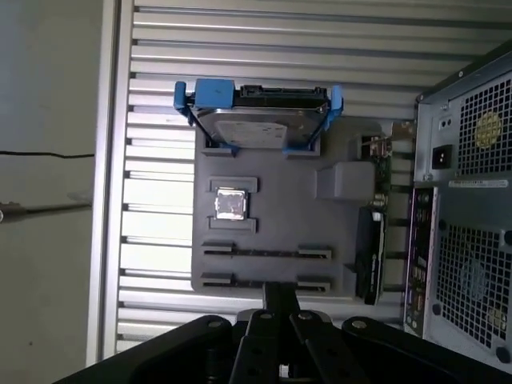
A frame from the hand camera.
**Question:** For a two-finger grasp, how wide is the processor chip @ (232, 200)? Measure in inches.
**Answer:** 1.4 inches.

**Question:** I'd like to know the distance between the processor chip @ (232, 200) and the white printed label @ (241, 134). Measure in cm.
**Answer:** 9.2 centimetres.

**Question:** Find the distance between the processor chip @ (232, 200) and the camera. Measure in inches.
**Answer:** 14.0 inches.

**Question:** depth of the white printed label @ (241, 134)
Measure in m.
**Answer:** 0.289 metres.

